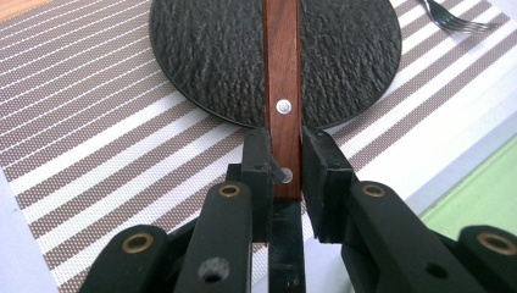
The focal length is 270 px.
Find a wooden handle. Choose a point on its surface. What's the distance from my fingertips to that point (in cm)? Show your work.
Where the fingertips would meet: at (281, 151), depth ~ 11.2 cm
Wooden handle: at (282, 70), depth ~ 9.7 cm
Ahead = object depth - fingertip depth = 9.7 - 11.2 = -1.5 cm
Right of the fingertips ~ -0.1 cm
Down from the fingertips ~ -3.0 cm
Straight-line distance = sqrt(ahead**2 + right**2 + down**2) = sqrt((-1.5)**2 + (-0.1)**2 + (-3.0)**2) = 3.4 cm
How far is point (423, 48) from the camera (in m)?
0.249
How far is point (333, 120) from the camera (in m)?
0.190
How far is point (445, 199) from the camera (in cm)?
19.0
